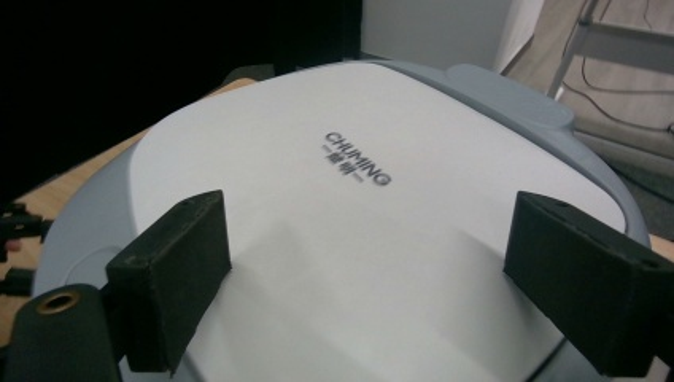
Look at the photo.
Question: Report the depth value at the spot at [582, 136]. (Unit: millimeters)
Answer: 1550 mm

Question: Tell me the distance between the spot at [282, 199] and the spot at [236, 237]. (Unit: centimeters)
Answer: 2.2 cm

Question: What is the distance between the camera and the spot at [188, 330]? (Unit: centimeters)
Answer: 7.0 cm

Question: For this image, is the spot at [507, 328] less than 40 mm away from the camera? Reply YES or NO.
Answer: NO

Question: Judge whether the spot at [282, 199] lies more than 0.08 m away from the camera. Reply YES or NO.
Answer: YES

